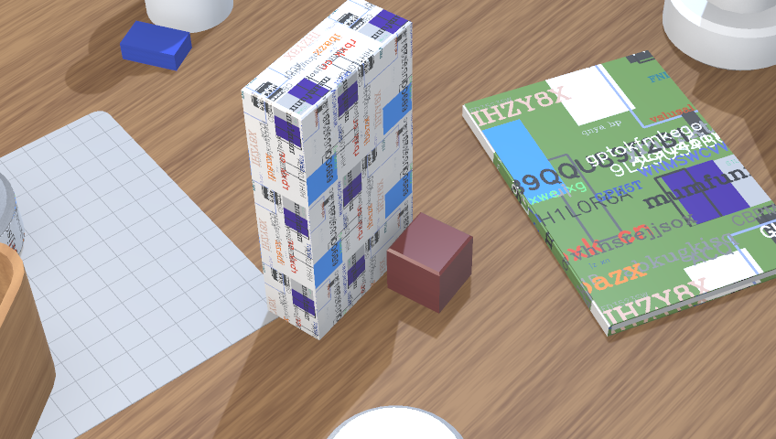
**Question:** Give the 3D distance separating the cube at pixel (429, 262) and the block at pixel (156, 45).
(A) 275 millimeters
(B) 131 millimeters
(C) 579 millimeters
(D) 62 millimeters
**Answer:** A

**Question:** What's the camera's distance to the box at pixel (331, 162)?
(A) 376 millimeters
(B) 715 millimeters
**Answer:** B

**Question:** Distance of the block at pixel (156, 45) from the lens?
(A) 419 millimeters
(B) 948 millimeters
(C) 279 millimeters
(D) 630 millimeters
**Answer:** B

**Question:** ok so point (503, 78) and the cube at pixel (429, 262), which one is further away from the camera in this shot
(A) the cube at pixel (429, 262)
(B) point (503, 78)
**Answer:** B

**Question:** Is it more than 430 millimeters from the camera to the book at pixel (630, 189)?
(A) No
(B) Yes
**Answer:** B

